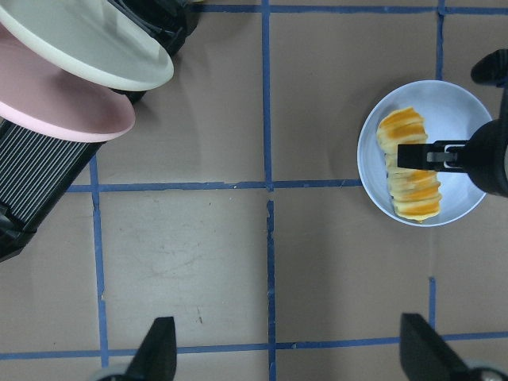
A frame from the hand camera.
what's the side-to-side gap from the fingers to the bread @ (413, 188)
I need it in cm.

19.2 centimetres right

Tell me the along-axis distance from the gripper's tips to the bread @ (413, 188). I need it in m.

0.330 metres

